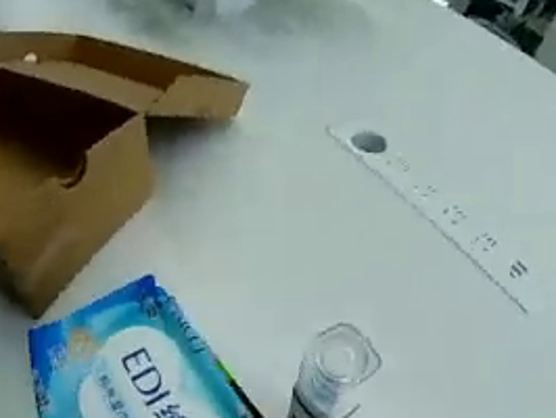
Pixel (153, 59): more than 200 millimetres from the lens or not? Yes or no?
yes
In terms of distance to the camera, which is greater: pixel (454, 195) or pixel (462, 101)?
pixel (462, 101)
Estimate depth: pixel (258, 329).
around 312 millimetres
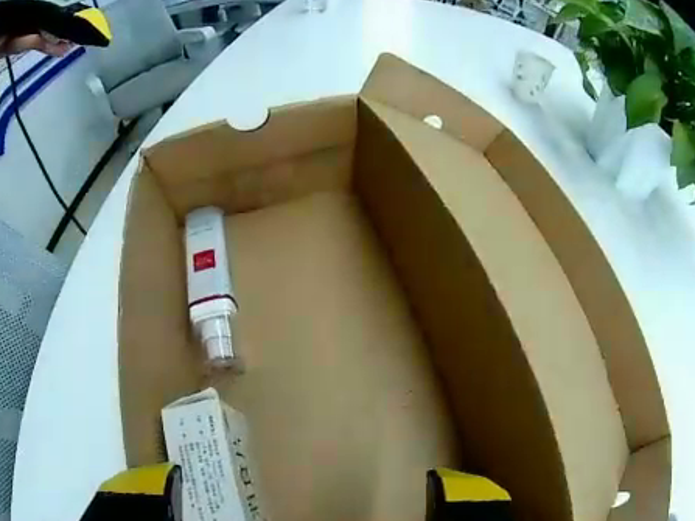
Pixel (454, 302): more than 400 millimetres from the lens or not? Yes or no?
no
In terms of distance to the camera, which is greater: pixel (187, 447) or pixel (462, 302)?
pixel (462, 302)
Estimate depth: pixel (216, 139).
around 195 millimetres
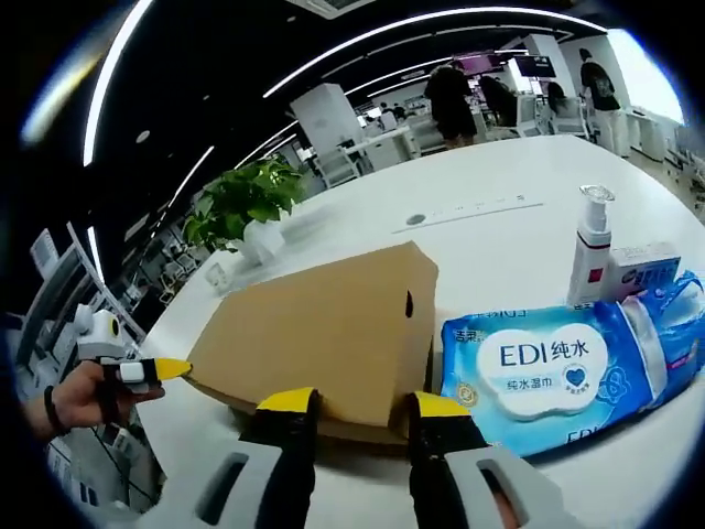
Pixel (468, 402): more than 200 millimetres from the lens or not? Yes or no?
no
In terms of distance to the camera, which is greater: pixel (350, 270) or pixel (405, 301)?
pixel (350, 270)
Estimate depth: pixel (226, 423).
around 239 millimetres
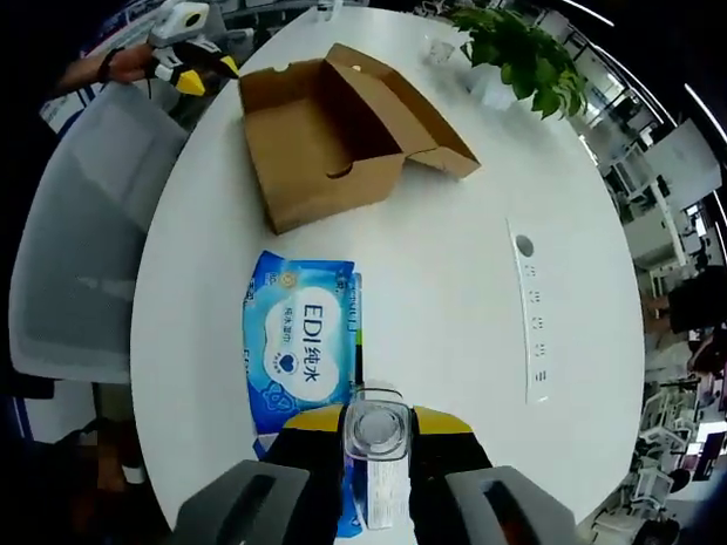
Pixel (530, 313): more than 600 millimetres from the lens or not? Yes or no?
no
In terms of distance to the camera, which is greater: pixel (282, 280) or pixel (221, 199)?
pixel (221, 199)
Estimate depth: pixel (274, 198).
around 222 millimetres
